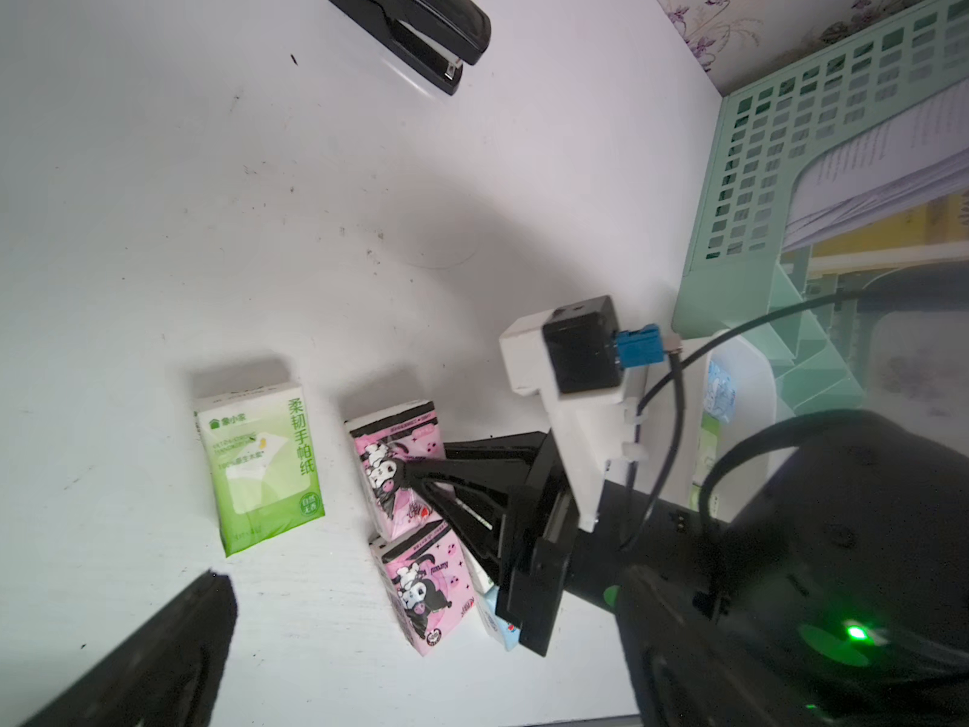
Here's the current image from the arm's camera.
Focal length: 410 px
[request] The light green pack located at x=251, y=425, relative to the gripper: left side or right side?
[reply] Left.
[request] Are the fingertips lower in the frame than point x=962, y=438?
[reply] Yes.
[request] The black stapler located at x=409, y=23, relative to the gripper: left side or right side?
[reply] Left.
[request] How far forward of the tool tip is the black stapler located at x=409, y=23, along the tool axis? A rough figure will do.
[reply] ~10 in.
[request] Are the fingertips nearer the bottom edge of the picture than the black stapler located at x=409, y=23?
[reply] Yes.
